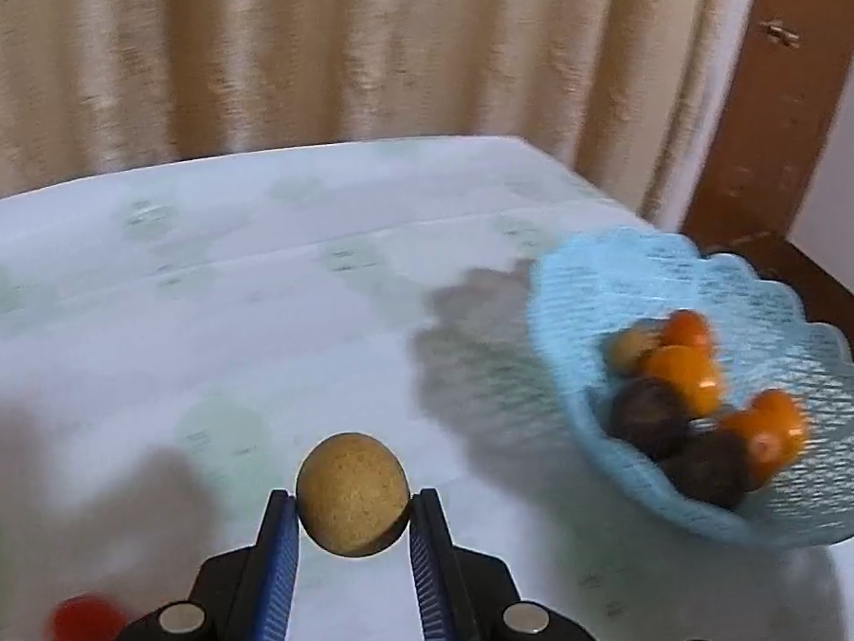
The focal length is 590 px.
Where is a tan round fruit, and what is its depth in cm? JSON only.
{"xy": [353, 495], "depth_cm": 11.4}
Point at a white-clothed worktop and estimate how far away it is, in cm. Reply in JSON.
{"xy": [189, 339], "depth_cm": 29.6}
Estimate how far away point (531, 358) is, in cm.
30.9
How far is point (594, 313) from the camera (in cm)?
31.0
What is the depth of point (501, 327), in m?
0.33
